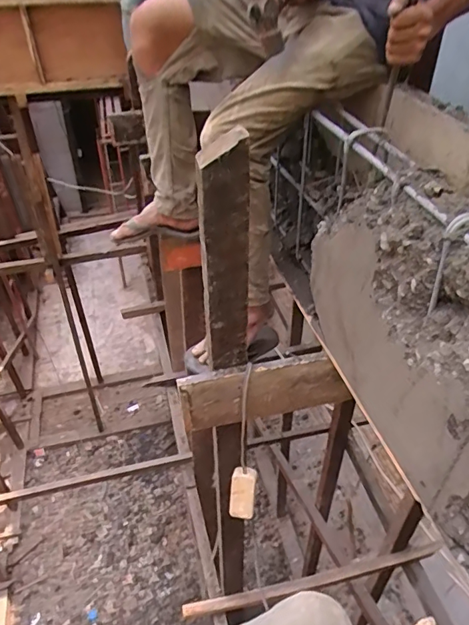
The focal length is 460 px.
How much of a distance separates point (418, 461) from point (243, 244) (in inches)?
15.94

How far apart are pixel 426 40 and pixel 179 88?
0.499 metres

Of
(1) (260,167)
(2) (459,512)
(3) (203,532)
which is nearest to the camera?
(2) (459,512)

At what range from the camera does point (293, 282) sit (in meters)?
1.058

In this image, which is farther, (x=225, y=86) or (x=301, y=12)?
(x=225, y=86)

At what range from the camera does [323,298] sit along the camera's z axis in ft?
2.843

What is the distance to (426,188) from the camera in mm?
600

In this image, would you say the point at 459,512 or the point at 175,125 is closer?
the point at 459,512

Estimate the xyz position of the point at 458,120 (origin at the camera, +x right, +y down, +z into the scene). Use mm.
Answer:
(345, -294, 707)

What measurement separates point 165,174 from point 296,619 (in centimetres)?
94.2

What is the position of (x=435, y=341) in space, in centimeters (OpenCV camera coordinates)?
(26.1, 3.8, 59.7)

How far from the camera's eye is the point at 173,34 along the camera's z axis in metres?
0.924

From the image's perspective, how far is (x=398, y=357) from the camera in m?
0.657

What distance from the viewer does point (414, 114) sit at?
79.4cm

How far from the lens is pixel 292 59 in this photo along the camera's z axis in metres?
0.799

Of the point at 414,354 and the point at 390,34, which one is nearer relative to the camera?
the point at 414,354

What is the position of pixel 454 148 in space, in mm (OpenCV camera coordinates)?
(343, -255, 717)

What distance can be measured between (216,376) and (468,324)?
0.457 meters

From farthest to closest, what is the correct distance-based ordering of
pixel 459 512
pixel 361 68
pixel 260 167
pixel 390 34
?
pixel 260 167 → pixel 361 68 → pixel 390 34 → pixel 459 512

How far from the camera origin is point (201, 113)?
3.555ft

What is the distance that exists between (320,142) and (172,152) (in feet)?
1.149

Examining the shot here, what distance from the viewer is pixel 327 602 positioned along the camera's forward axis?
2.013 ft

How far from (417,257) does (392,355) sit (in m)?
0.148
